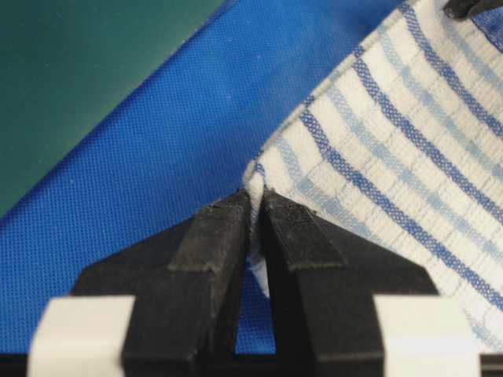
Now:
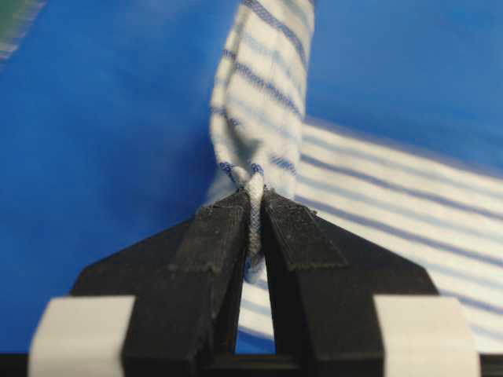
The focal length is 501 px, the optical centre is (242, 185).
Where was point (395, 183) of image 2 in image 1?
out of view
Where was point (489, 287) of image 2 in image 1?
out of view
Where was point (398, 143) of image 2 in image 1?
out of view
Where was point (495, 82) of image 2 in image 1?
out of view
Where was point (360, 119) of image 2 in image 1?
out of view
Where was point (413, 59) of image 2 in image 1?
out of view
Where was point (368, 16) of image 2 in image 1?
out of view
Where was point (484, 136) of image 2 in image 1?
out of view
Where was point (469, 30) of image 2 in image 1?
out of view
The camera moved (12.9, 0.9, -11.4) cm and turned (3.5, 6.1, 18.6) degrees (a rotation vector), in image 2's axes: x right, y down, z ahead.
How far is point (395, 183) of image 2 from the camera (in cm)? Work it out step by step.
In image 1: out of view, so can't triangulate
Depth by eye ≈ 29.6 cm
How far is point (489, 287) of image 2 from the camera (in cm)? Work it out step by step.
In image 1: out of view, so can't triangulate
Depth by eye ≈ 26.7 cm
